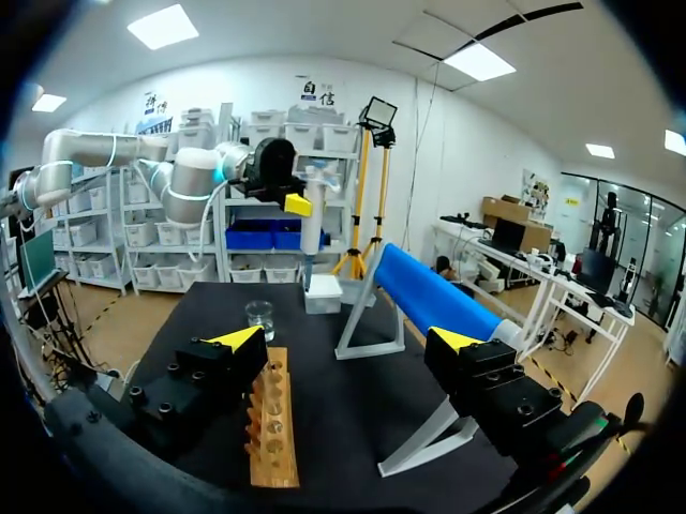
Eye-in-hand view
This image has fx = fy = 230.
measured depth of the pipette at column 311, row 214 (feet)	1.0
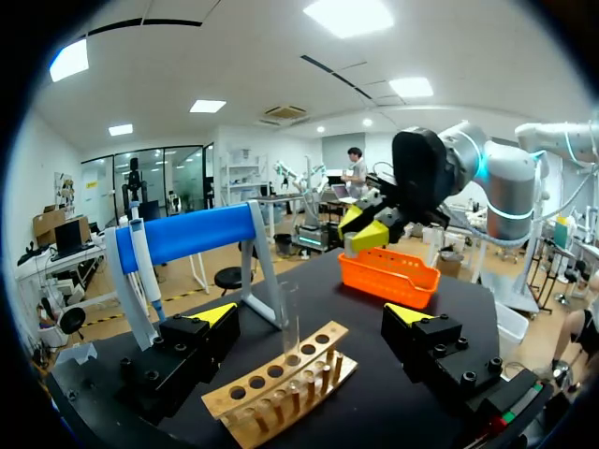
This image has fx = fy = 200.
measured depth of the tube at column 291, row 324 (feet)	0.7
